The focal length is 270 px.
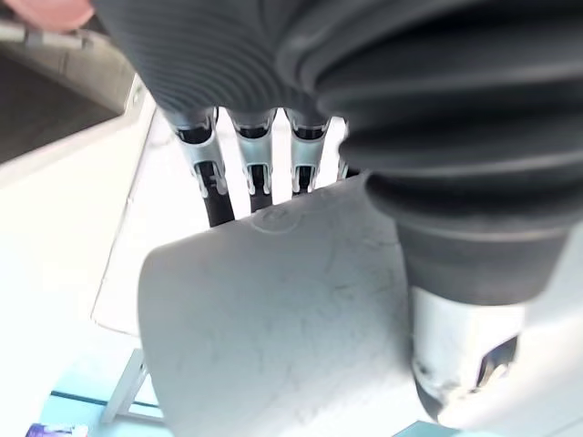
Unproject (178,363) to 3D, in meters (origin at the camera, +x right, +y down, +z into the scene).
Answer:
(-0.035, 0.040, 0.080)

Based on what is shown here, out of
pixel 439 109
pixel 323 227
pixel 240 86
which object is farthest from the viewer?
pixel 323 227

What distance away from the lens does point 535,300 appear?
6.8 centimetres

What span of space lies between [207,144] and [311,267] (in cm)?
7.0

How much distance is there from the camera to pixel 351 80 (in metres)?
0.050

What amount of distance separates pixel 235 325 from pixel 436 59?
0.081 m

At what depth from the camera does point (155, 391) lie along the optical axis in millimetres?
77

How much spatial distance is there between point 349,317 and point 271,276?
0.028 m

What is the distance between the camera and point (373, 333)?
81 mm

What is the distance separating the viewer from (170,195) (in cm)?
72.4

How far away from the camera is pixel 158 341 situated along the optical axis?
0.082m

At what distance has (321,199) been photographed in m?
0.104

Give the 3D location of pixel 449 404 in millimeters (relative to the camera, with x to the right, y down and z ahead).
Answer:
(42, 50, 78)

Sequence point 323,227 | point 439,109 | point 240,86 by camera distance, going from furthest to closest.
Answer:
point 323,227 → point 240,86 → point 439,109

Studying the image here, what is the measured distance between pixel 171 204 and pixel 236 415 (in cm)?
74.4

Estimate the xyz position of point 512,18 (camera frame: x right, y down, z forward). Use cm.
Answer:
(2.9, -2.9, 3.8)

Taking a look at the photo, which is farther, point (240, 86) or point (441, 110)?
point (240, 86)

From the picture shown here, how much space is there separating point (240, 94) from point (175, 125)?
0.135 ft

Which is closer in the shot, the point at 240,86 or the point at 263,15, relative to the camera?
the point at 263,15

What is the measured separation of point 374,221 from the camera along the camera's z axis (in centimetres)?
9.4

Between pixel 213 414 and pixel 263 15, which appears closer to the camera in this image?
pixel 263 15

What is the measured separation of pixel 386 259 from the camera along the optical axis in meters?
0.089
